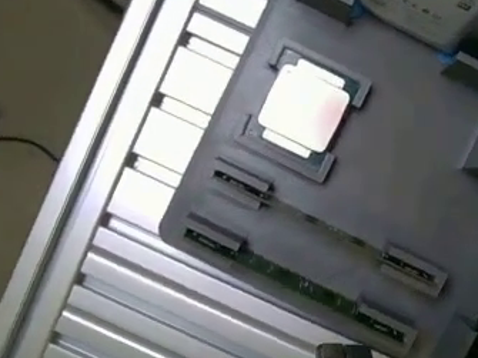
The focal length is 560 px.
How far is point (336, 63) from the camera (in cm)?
31.4
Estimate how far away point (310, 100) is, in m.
0.312
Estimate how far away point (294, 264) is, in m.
0.331
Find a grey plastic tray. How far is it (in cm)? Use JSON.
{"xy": [387, 187], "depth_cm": 32.7}
